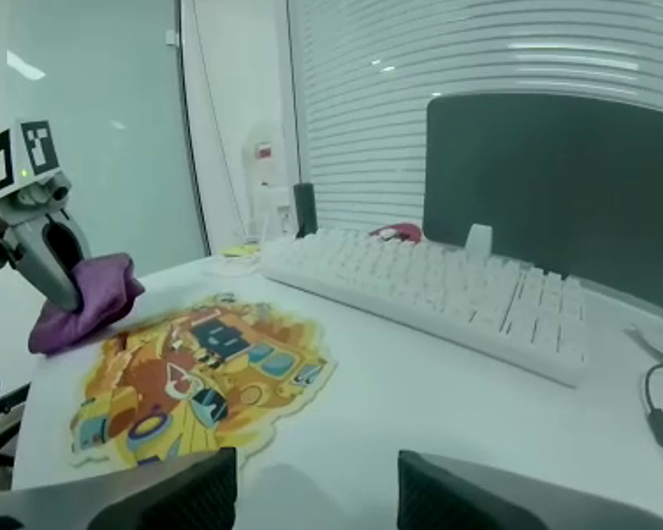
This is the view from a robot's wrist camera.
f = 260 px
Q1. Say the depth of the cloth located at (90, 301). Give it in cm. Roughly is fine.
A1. Around 19cm.

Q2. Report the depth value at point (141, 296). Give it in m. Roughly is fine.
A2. Its depth is about 0.32m.

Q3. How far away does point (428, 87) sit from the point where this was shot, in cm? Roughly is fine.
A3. Close to 44cm.

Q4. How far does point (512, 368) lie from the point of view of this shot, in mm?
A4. It's 167mm away.

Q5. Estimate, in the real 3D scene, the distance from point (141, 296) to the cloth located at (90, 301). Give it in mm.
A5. Just about 136mm.

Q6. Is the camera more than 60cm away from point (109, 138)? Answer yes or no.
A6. yes

